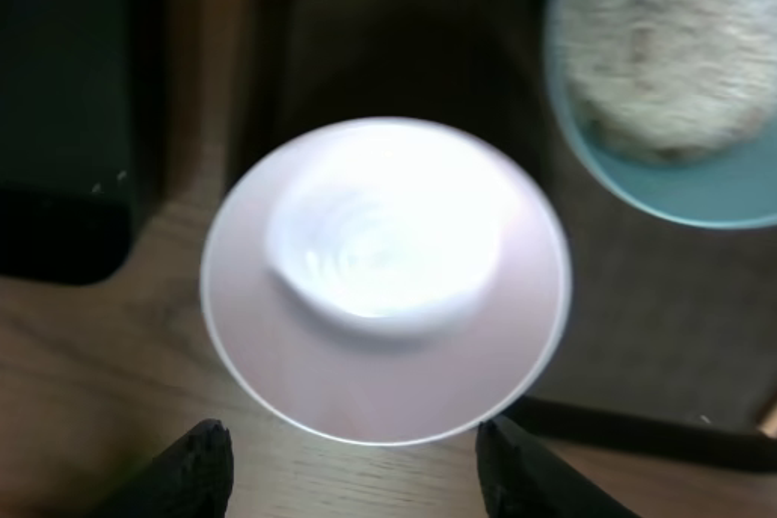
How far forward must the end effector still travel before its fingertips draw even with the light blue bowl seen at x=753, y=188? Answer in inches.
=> 3.2 in
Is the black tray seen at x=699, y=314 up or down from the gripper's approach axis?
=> down
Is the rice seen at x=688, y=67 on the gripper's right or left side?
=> right
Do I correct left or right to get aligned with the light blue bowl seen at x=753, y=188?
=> right
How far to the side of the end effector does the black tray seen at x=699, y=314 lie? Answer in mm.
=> right by 151 mm
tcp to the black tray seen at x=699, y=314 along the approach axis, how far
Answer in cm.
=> 10.9 cm
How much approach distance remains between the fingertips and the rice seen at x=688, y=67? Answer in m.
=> 0.100 m
